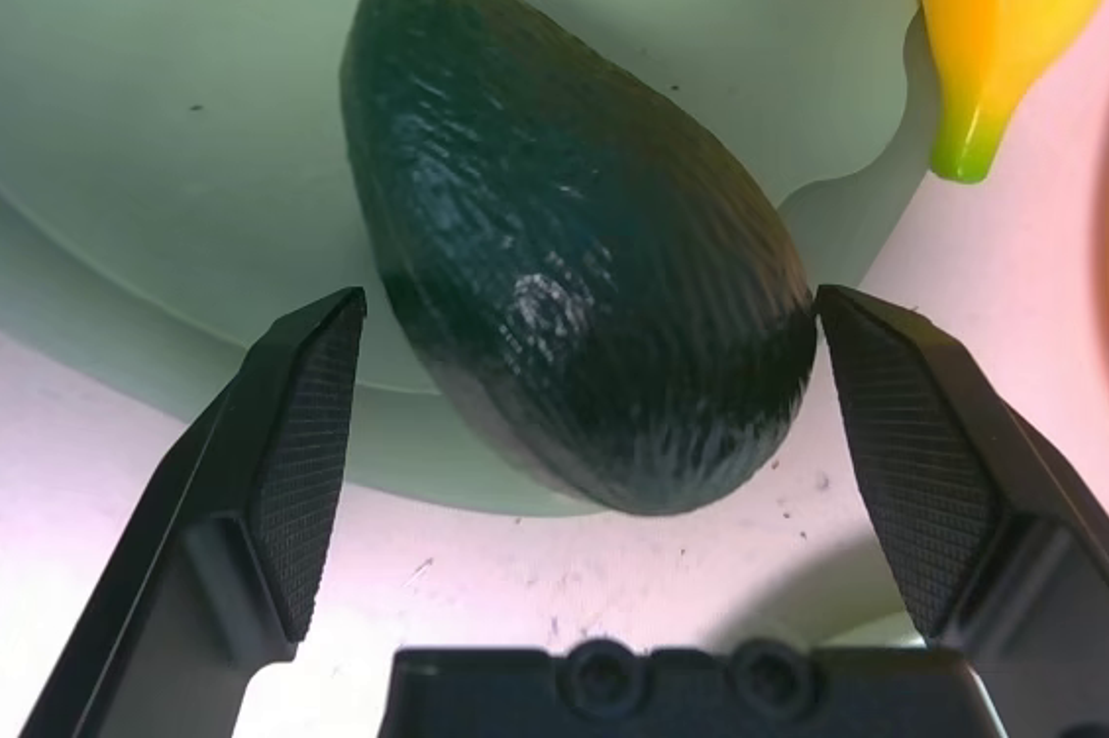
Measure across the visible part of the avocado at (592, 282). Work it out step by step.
Physical size ≈ 8.4 cm
Edge pixels: (340, 108), (792, 420)
Size in the image = sqrt((792 - 340)^2 + (420 - 108)^2) = 549 px
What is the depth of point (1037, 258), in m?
0.169
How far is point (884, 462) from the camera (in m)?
0.103
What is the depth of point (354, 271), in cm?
15.0
